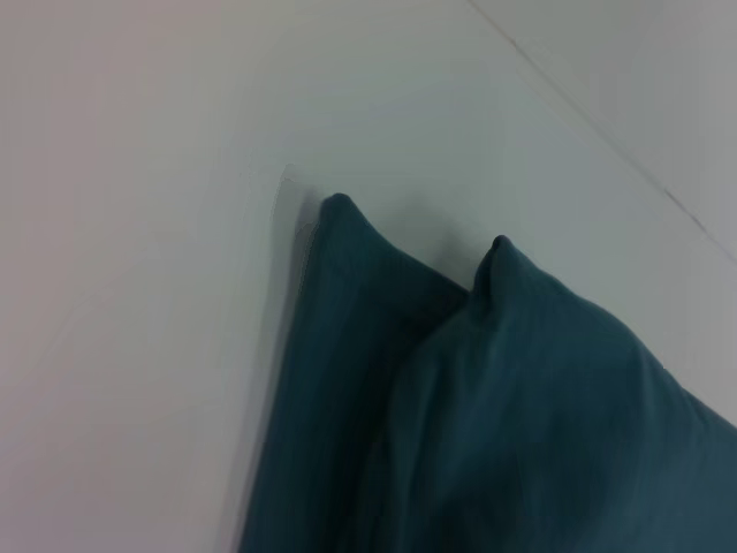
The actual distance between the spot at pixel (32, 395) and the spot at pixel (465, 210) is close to 17.4cm.
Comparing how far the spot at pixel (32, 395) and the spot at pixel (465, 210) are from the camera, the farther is the spot at pixel (465, 210).
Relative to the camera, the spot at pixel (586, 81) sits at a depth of 37.6cm.
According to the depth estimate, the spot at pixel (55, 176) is 17.1cm from the camera.
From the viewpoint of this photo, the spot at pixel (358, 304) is 21.8cm away.
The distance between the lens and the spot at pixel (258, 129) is 21.7cm.
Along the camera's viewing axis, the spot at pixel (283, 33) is 23.6cm out.
